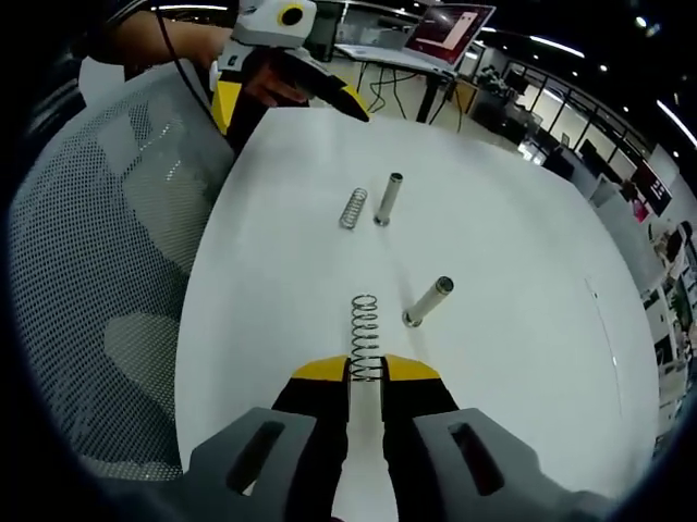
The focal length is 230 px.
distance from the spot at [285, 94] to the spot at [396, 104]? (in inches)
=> 115.0
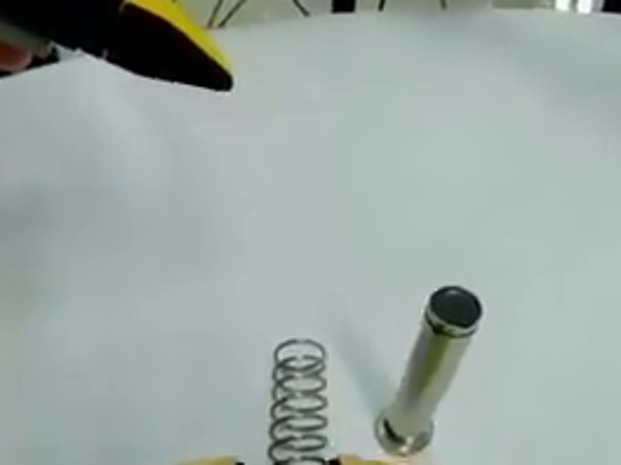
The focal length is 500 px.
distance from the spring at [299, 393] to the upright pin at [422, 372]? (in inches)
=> 1.9
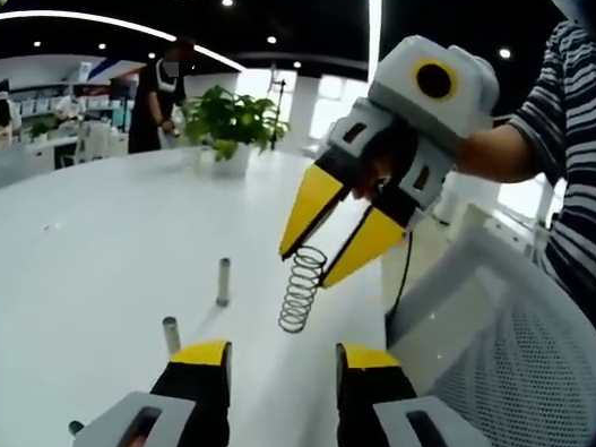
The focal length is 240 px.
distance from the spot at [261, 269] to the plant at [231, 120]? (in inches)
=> 24.7
